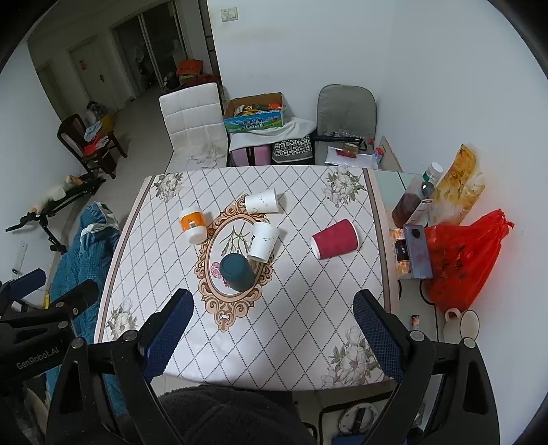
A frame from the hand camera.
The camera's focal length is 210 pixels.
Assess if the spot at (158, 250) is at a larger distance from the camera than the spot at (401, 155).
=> no
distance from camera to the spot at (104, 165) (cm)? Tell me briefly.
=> 184.2 cm or so.
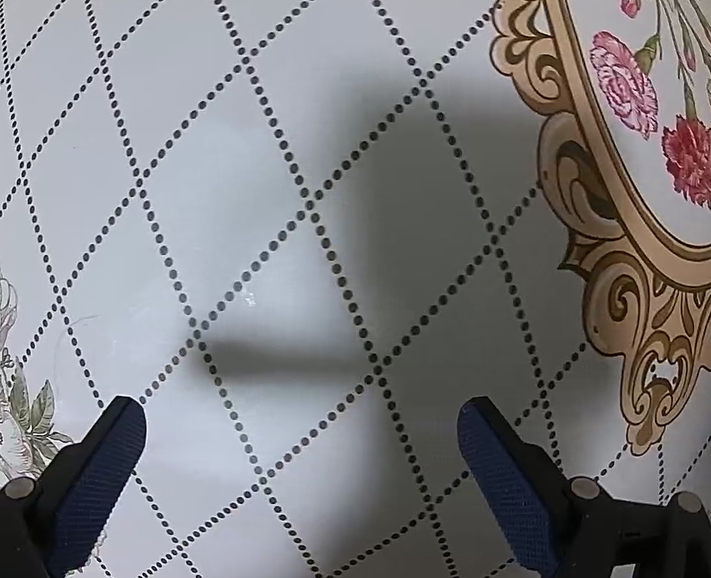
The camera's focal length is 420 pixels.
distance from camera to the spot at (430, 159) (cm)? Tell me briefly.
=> 21.7 cm or so.
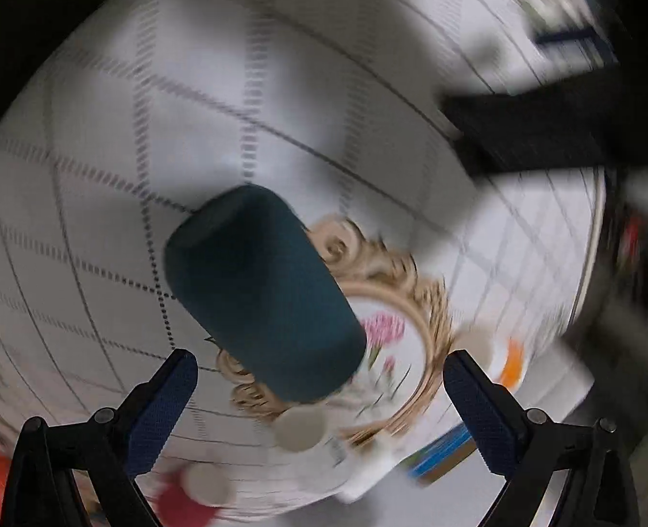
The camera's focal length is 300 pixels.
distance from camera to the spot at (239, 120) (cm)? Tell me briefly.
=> 16.2 cm or so.
